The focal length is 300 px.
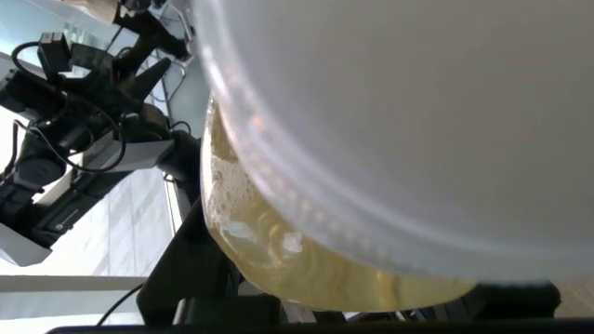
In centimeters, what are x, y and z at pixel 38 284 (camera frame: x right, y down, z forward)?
(-123.1, 55.9, 143.2)

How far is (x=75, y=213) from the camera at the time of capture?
0.542 m

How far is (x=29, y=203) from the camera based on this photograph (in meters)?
0.516

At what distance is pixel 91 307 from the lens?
163.4 cm

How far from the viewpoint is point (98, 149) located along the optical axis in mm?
493

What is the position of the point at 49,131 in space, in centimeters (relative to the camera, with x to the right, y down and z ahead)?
(-37.4, -5.4, 45.3)

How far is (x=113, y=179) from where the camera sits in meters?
0.531

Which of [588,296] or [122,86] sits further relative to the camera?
[122,86]

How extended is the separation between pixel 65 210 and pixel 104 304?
1.479m

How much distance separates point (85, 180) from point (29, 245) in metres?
0.160

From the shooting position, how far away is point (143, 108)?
51.2cm

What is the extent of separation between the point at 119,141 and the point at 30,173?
13.9cm

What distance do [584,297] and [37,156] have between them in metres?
0.716

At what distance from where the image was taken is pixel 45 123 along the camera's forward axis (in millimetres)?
446

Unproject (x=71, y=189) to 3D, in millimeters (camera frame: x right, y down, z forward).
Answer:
(-389, 38, 518)

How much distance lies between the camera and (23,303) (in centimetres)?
136.5

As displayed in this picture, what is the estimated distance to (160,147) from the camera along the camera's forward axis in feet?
1.774

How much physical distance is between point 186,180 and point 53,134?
22.7cm

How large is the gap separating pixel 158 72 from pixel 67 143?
0.597ft
